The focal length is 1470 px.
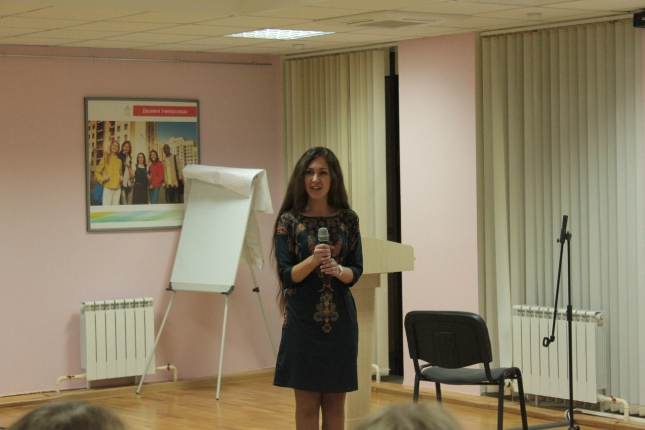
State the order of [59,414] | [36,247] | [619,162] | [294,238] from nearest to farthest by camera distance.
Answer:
[59,414] < [294,238] < [619,162] < [36,247]

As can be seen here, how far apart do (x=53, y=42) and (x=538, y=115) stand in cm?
361

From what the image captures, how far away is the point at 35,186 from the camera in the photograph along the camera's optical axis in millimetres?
11205

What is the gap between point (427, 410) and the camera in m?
2.07

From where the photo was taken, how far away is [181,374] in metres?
12.2

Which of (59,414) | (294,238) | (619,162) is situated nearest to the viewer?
(59,414)

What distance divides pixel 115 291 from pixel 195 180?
1109mm

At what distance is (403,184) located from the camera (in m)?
11.5

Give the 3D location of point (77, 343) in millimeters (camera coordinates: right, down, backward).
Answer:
(-1918, 1003, -11506)

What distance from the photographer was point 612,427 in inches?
365

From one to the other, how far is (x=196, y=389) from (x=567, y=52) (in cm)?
423

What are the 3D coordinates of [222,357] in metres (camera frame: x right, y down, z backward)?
(-0.81, 1.16, -11.92)

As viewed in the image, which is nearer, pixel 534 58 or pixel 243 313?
pixel 534 58

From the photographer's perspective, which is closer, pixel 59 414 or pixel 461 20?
pixel 59 414

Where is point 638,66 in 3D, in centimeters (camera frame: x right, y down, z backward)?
(198, -93, -919)

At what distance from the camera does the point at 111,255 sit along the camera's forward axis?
11756 millimetres

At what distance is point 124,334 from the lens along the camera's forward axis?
11628 mm

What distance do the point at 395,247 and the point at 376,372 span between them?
4.19 meters

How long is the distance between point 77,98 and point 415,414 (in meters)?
9.73

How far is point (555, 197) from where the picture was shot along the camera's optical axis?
33.0 feet

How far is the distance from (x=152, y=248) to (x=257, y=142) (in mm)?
1523

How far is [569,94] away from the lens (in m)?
9.89
